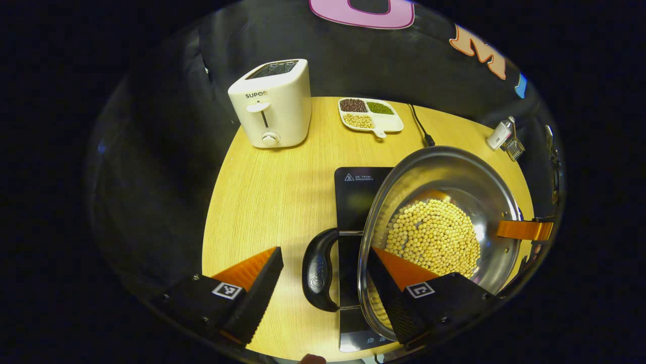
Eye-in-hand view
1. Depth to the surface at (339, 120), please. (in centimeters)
35.9 cm
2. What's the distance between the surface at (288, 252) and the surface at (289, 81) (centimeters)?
27.9 cm
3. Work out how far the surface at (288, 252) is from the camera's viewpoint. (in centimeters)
21.2 cm
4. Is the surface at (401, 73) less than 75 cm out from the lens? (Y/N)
Y
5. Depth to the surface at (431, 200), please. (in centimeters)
19.5 cm
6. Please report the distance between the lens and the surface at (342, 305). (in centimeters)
13.8 cm
